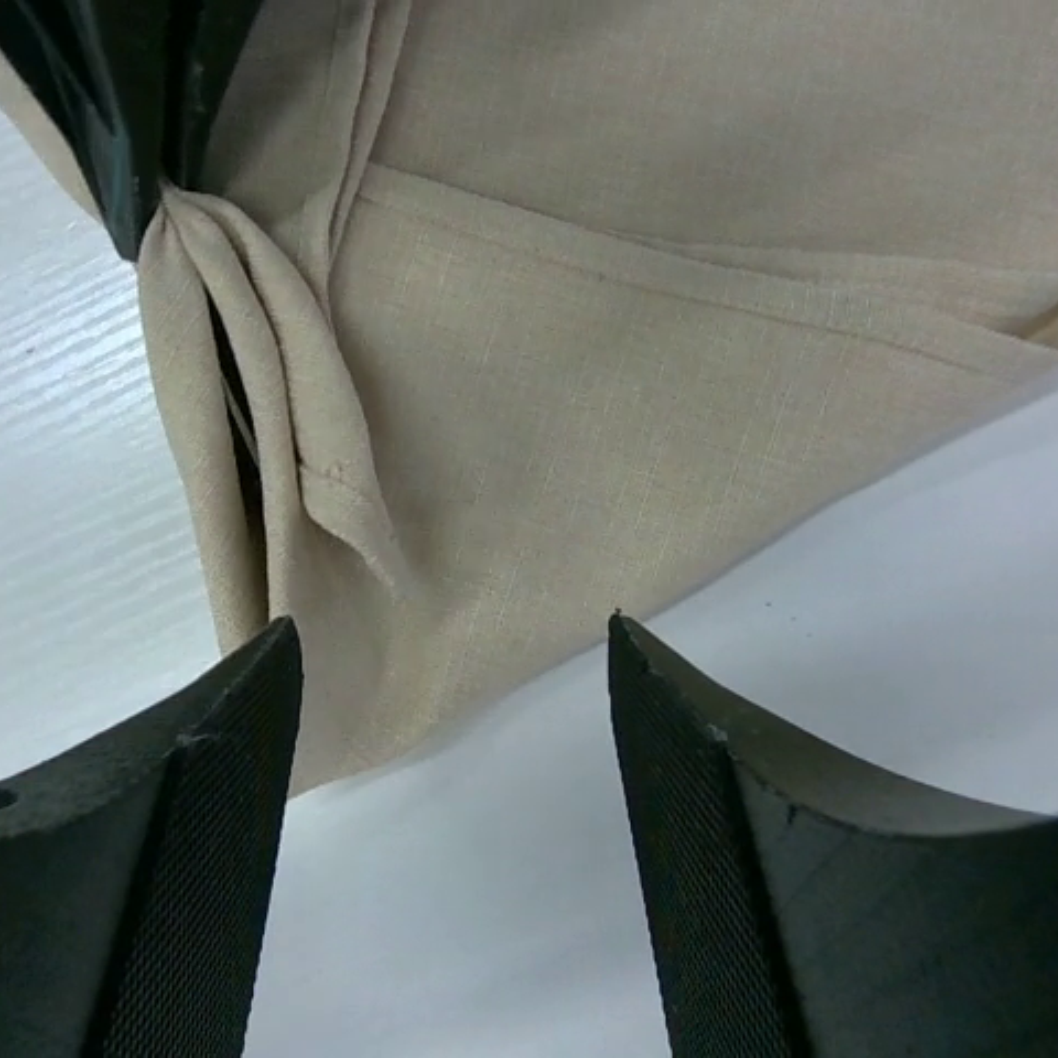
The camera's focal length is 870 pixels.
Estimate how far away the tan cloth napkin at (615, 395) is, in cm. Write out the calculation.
Physical size ≈ 21.9 cm
Opposite edges: (157, 395), (1008, 395)
Size in pixels = 1008 − 157 = 851 px
Depth = focal length × physical size ÷ size in pixels = 870 × 21.9 ÷ 851 = 22.4 cm
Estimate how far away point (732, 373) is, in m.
0.226
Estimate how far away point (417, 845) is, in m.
0.234
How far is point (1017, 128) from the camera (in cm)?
22.5
